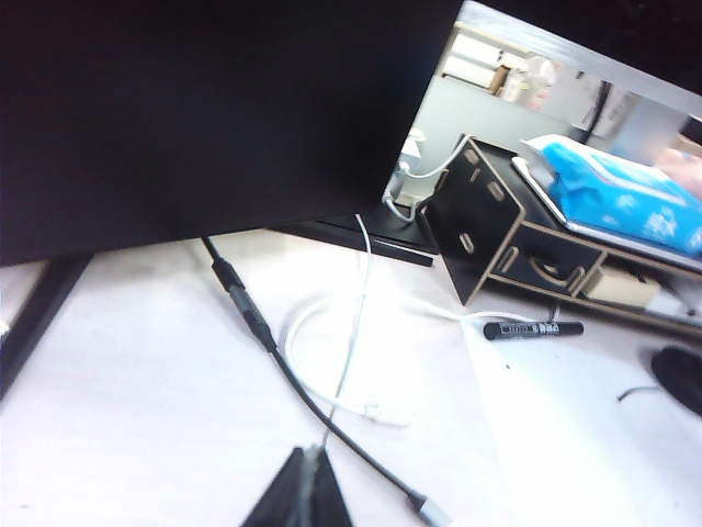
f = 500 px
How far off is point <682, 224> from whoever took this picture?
Looks like 19.8 in.
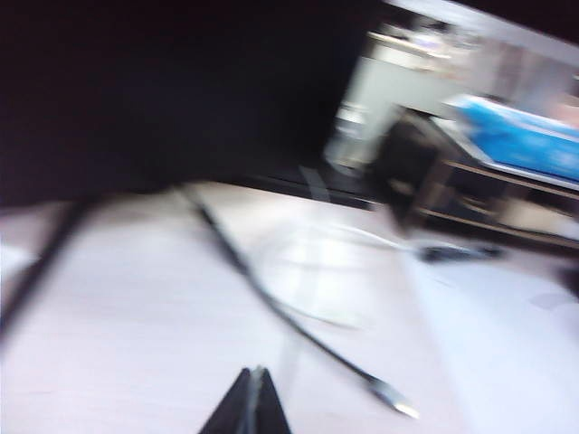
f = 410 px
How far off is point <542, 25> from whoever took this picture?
Looks like 17.9 in.
